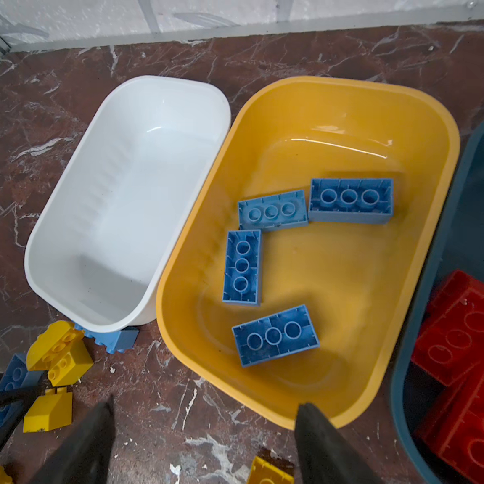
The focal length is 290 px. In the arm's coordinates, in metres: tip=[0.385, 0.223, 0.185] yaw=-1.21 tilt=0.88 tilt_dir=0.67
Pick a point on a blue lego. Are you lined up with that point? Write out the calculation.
Blue lego: at (276, 336)
Spot straight below the gripper: (258, 387)
Error right in the picture ≈ 0.014 m
Error up in the picture ≈ 0.035 m
Picture right, in the arm's axes = (cos(yaw), sin(yaw)) = (cos(-1.21), sin(-1.21)) = (0.353, -0.936)
Picture up, in the arm's axes = (-sin(yaw), cos(yaw)) = (0.936, 0.353)
Move = error right × picture right + error up × picture up = 0.014 × (0.353, -0.936) + 0.035 × (0.936, 0.353) = (0.038, -0.001) m
Goal = tip + move = (0.385, 0.223) + (0.038, -0.001) = (0.423, 0.222) m
Length of the move = √(0.038² + (-0.001)²) = 0.038 m
Lined up (within 0.02 m)? 0.038 ≥ 0.02, so no
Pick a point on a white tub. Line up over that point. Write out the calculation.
White tub: at (108, 227)
Spot straight below the gripper: (258, 387)
Error right in the picture ≈ -0.178 m
Error up in the picture ≈ 0.166 m
Picture right, in the arm's axes = (cos(yaw), sin(yaw)) = (cos(-1.21), sin(-1.21)) = (0.353, -0.936)
Picture up, in the arm's axes = (-sin(yaw), cos(yaw)) = (0.936, 0.353)
Move = error right × picture right + error up × picture up = -0.178 × (0.353, -0.936) + 0.166 × (0.936, 0.353) = (0.093, 0.225) m
Goal = tip + move = (0.385, 0.223) + (0.093, 0.225) = (0.478, 0.448) m
Length of the move = √(0.093² + 0.225²) = 0.243 m
Lined up to begin with (within 0.02 m)? 0.243 ≥ 0.02, so no
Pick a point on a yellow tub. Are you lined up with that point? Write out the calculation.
Yellow tub: at (316, 127)
Spot straight below the gripper: (258, 387)
Error right in the picture ≈ 0.070 m
Error up in the picture ≈ 0.217 m
Picture right, in the arm's axes = (cos(yaw), sin(yaw)) = (cos(-1.21), sin(-1.21)) = (0.353, -0.936)
Picture up, in the arm's axes = (-sin(yaw), cos(yaw)) = (0.936, 0.353)
Move = error right × picture right + error up × picture up = 0.070 × (0.353, -0.936) + 0.217 × (0.936, 0.353) = (0.228, 0.011) m
Goal = tip + move = (0.385, 0.223) + (0.228, 0.011) = (0.613, 0.234) m
Length of the move = √(0.228² + 0.011²) = 0.228 m
Lined up (within 0.02 m)? 0.228 ≥ 0.02, so no
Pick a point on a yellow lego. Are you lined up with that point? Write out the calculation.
Yellow lego: at (47, 416)
Spot straight below the gripper: (258, 387)
Error right in the picture ≈ -0.207 m
Error up in the picture ≈ -0.028 m
Picture right, in the arm's axes = (cos(yaw), sin(yaw)) = (cos(-1.21), sin(-1.21)) = (0.353, -0.936)
Picture up, in the arm's axes = (-sin(yaw), cos(yaw)) = (0.936, 0.353)
Move = error right × picture right + error up × picture up = -0.207 × (0.353, -0.936) + (-0.028) × (0.936, 0.353) = (-0.099, 0.184) m
Goal = tip + move = (0.385, 0.223) + (-0.099, 0.184) = (0.286, 0.407) m
Length of the move = √((-0.099)² + 0.184²) = 0.209 m
Lined up (within 0.02 m)? 0.209 ≥ 0.02, so no
